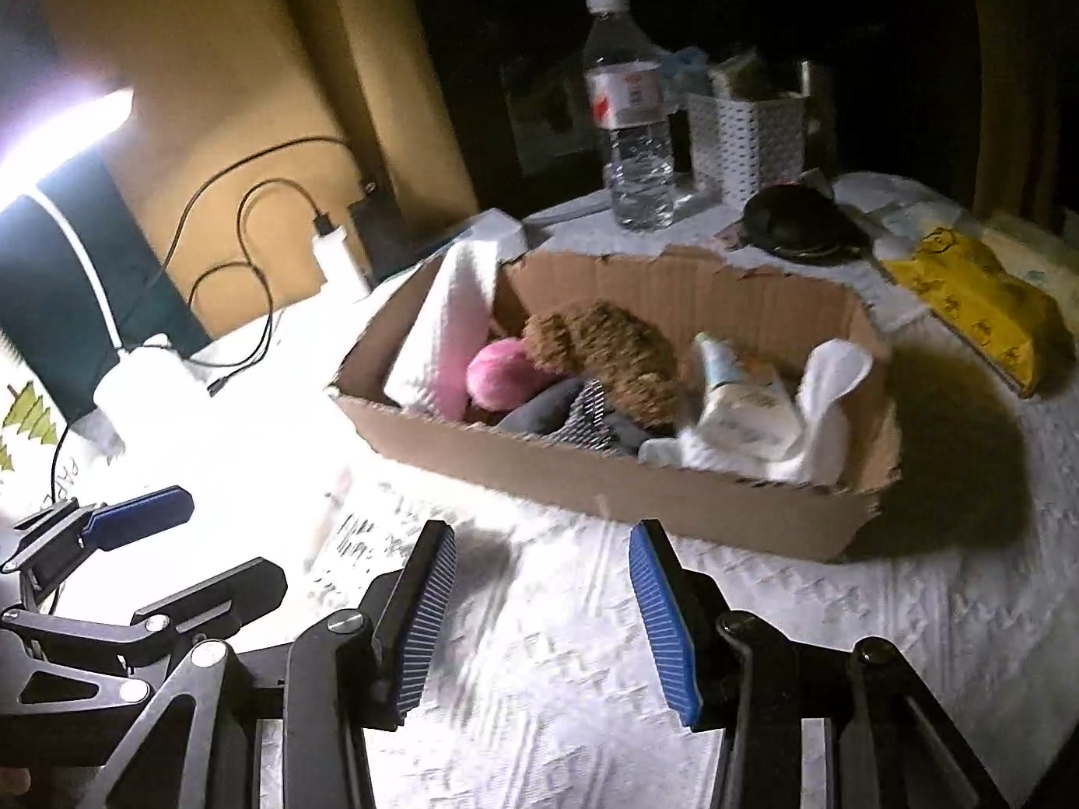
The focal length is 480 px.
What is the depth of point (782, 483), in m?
0.143
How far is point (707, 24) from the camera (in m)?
0.376
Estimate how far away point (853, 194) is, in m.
0.360
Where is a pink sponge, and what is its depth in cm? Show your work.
Pixel: (499, 375)
Edge pixels: (483, 347), (524, 404)
Size in pixels = sqrt((524 - 483)**2 + (404 - 347)**2) = 70 px
Physical size ~ 3.4 cm
Depth = focal length * physical size / size in pixels = 480 * 3.4 / 70 = 23.3 cm
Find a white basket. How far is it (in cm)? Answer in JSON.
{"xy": [747, 130], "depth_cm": 35.5}
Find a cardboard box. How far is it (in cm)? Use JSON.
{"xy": [596, 488], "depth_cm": 19.5}
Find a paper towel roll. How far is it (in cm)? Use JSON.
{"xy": [444, 332], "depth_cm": 26.4}
